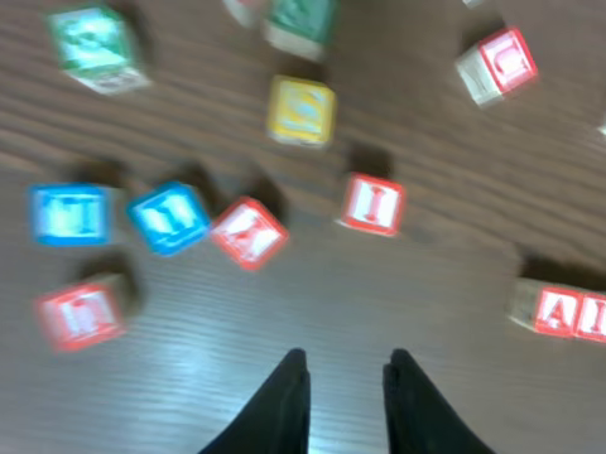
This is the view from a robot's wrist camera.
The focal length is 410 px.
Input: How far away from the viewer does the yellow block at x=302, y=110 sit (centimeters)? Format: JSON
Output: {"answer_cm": 22.7}
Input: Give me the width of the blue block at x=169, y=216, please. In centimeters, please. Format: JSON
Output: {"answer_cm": 3.6}
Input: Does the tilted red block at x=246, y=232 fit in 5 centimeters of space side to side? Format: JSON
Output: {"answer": true}
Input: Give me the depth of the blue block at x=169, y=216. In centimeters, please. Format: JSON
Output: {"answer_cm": 21.8}
